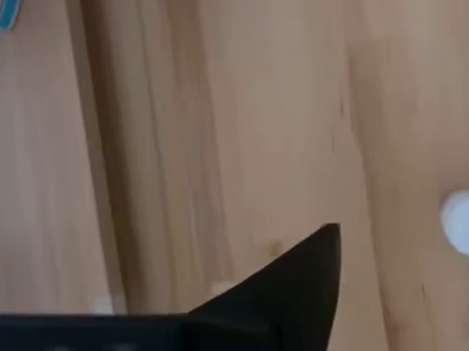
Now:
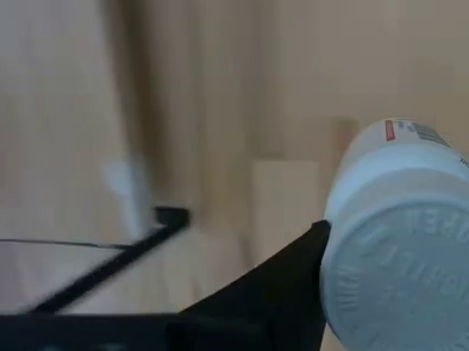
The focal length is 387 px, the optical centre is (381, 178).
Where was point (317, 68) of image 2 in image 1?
[248, 208]
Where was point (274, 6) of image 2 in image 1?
[214, 169]
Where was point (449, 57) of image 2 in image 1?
[340, 188]
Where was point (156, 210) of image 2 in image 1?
hidden
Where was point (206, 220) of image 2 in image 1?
hidden
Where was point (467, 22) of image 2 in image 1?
[348, 162]
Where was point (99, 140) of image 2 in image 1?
[88, 284]
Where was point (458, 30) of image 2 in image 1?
[344, 169]
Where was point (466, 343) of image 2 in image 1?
moved
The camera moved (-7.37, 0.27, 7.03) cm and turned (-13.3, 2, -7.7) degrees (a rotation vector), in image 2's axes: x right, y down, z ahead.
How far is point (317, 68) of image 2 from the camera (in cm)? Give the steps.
Same point in image 1: (248, 208)
Lens distortion: small
Corrected for the turn = (248, 208) rotated by (13.3, -2, 7.7) degrees = (234, 98)
Disparity in x = 234 - 317 = -83 px
Pixels from centre = 234 - 381 = -147 px
Depth = (focal length * move right - pixels from centre * move ahead) / disparity = (387 * (-7.37) - (-147) * 7.03) / (-83) = (-2852.19 - (-1033.41)) / (-83) = -1818.78 / (-83) = 21.9 cm
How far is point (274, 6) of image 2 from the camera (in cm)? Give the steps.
Same point in image 1: (214, 169)
Lens distortion: small
Corrected for the turn = (214, 169) rotated by (13.3, -2, 7.7) degrees = (200, 51)
Disparity in x = 200 - 274 = -74 px
Pixels from centre = 200 - 381 = -181 px
Depth = (focal length * move right - pixels from centre * move ahead) / disparity = (387 * (-7.37) - (-181) * 7.03) / (-74) = (-2852.19 - (-1272.43)) / (-74) = -1579.76 / (-74) = 21.3 cm
